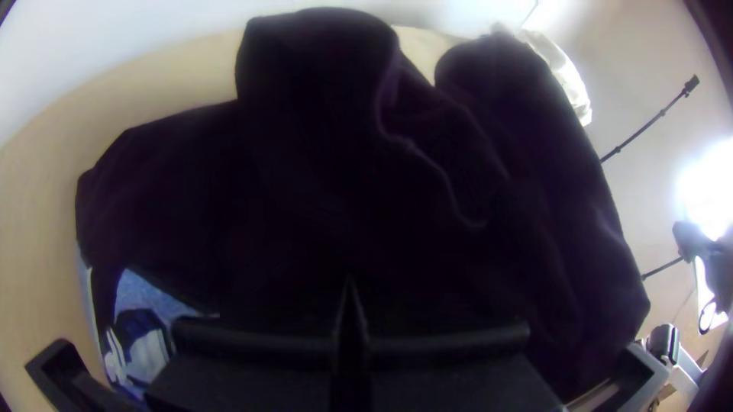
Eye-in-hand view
the spot at (169,68) camera range:
7.5 inches
the spot at (445,15) compared to the spot at (212,7), nearer:
The spot at (212,7)
3D distance between the spot at (445,15) and the spot at (175,75):
23.9 inches
measured depth of the spot at (176,37):
10.7 inches
line length the spot at (176,37) to the spot at (192,94):
8.9 inches
depth at the spot at (175,75):
7.4 inches
